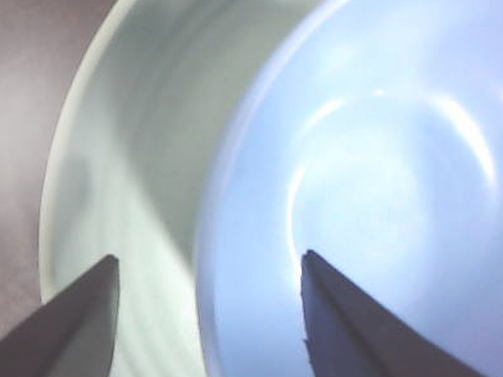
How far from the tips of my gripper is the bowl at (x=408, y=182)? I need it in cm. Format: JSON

{"value_cm": 7.6}

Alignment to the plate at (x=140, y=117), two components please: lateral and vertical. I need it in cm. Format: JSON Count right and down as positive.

{"right_cm": -1.9, "down_cm": -2.2}

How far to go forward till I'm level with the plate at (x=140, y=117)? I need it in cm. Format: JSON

{"value_cm": 3.6}

